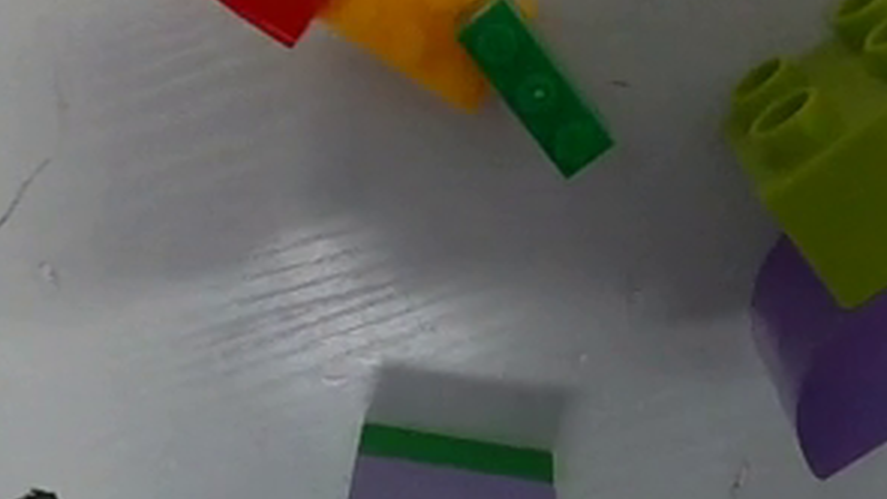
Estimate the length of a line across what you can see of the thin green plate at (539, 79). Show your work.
Real span ≈ 2.3 cm
Opposite edges: (475, 10), (590, 161)
Span in the image = √((590 − 475)² + (161 − 10)²) = 190 px
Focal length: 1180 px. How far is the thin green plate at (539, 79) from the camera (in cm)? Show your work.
Depth = focal length × real span / span in the image = 1180 × 2.3 / 190 = 14.3 cm
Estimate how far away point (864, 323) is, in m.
0.144
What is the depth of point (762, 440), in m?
0.188
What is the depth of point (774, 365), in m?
0.163
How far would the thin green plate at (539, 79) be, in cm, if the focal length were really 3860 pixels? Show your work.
Depth = focal length × real span / span in the image = 3860 × 2.3 / 190 = 46.7 cm
